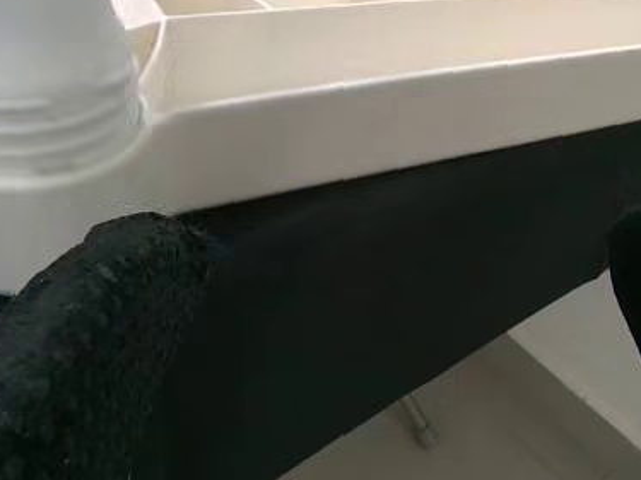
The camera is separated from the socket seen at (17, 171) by 5.6 in.
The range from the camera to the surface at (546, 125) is 8.9 in.
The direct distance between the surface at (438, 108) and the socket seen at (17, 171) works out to 4.3 in.
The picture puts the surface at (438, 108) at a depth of 7.6 in.
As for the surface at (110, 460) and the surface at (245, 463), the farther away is the surface at (245, 463).
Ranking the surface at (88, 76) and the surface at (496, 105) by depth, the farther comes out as the surface at (496, 105).
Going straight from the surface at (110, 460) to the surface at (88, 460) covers 0.2 in.
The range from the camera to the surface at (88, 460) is 2.7 in.
